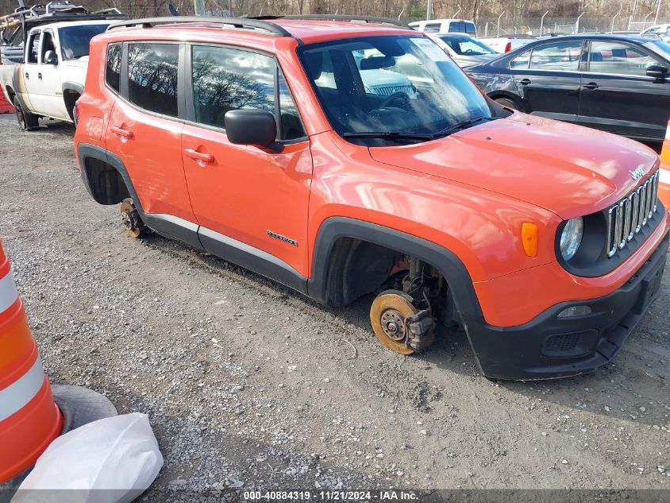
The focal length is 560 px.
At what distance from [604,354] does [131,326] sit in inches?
117

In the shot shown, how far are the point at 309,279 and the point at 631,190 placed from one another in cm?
184

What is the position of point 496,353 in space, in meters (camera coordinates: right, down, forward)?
(0.82, 0.52, 2.86)

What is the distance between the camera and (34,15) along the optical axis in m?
11.9

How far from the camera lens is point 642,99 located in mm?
7397

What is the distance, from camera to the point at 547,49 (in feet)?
27.8

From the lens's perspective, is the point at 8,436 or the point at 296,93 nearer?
the point at 8,436

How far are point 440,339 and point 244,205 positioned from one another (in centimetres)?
154

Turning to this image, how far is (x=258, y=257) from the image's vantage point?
12.4ft

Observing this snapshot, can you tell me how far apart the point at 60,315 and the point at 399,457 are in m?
2.72

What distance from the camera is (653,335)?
355 cm

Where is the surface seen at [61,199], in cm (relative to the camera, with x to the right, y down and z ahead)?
(-333, -63, 684)

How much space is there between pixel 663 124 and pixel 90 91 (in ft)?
22.4

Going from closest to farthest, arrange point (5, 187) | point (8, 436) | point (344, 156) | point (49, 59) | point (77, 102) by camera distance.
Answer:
1. point (8, 436)
2. point (344, 156)
3. point (77, 102)
4. point (5, 187)
5. point (49, 59)

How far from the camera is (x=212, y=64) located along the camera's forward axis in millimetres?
3779

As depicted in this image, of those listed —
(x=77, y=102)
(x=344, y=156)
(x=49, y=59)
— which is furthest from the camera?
(x=49, y=59)

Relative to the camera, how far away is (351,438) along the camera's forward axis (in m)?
2.80

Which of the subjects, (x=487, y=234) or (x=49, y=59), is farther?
(x=49, y=59)

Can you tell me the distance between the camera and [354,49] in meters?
3.57

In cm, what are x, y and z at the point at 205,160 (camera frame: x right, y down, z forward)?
(-87, -61, 378)

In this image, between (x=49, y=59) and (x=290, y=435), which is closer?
(x=290, y=435)

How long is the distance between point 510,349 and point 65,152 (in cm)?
889

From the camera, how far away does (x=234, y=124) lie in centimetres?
310
